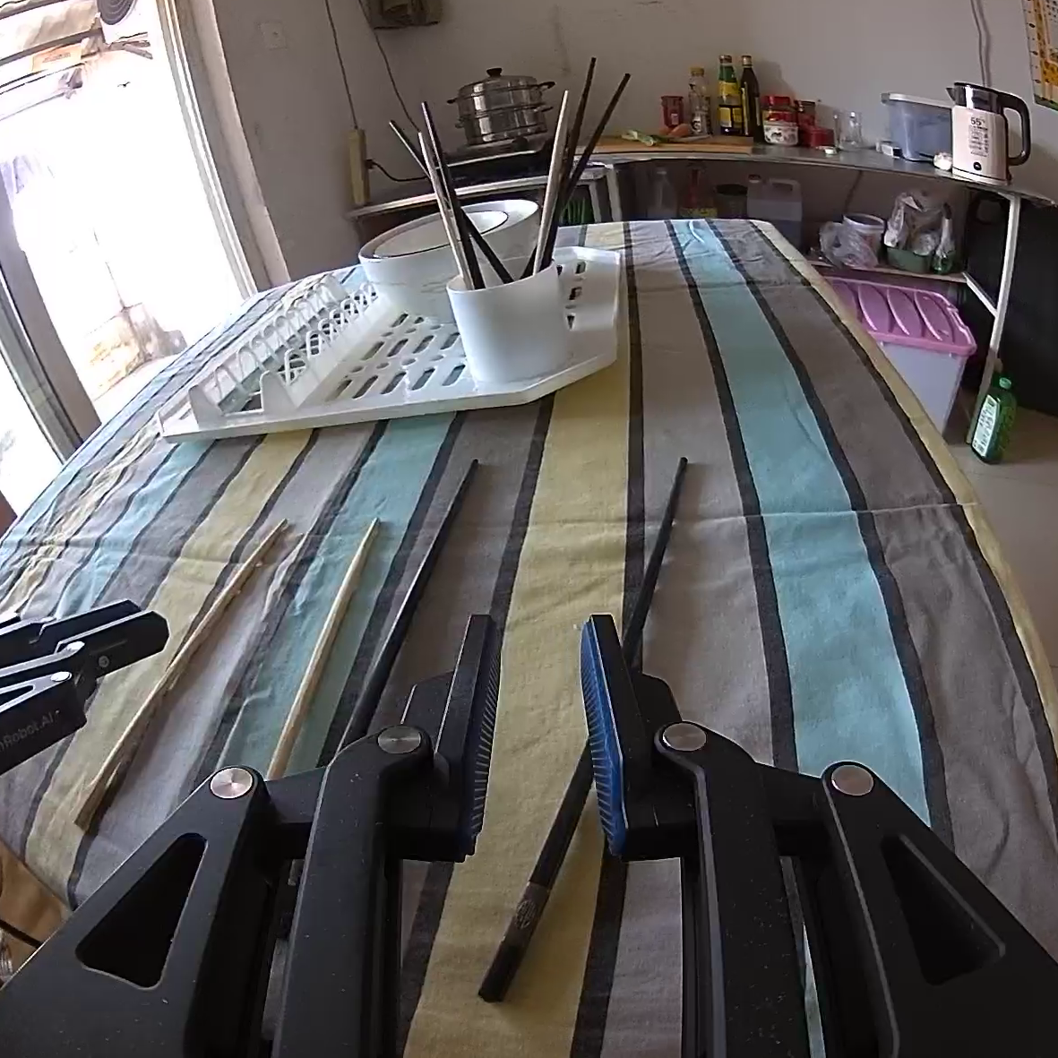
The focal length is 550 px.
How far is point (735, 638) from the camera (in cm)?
18.5
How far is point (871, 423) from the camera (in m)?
0.260
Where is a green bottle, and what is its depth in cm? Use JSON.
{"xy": [999, 408], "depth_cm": 102.1}
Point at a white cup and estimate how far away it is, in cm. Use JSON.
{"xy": [511, 328], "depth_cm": 30.6}
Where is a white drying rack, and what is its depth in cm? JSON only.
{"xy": [332, 356], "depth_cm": 41.2}
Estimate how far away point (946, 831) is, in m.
0.109
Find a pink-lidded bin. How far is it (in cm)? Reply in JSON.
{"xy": [920, 331], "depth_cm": 106.3}
